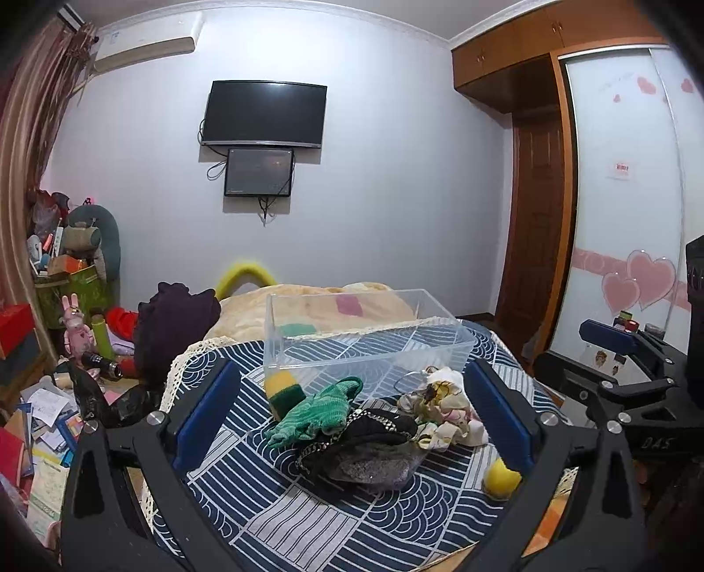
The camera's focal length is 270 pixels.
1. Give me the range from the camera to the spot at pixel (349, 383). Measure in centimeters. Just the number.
27
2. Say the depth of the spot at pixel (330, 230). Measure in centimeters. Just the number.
172
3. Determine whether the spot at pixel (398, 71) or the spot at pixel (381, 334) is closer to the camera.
spot at pixel (381, 334)
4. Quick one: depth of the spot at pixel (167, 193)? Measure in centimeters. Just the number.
129
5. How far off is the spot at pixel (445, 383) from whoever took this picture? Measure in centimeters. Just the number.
24
